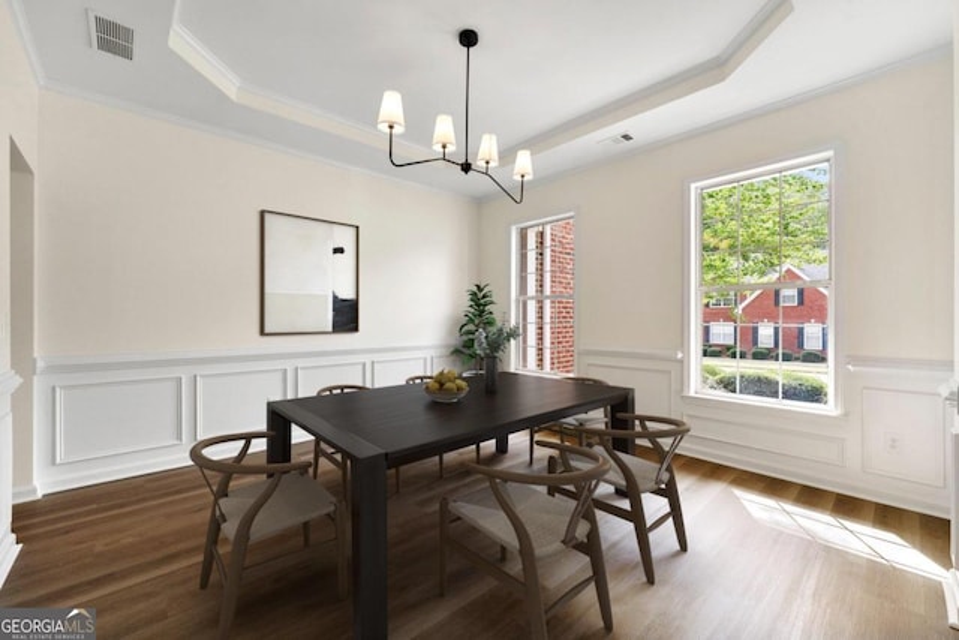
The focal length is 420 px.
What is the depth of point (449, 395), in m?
2.387
